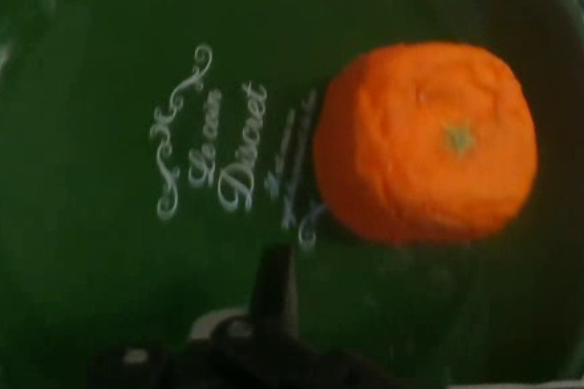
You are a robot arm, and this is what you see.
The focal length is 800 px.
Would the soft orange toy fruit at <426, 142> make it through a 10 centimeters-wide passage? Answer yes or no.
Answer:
Yes.
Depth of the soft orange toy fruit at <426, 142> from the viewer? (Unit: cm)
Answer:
21.2 centimeters.
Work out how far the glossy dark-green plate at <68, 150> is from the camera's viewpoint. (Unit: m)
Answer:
0.242 meters.
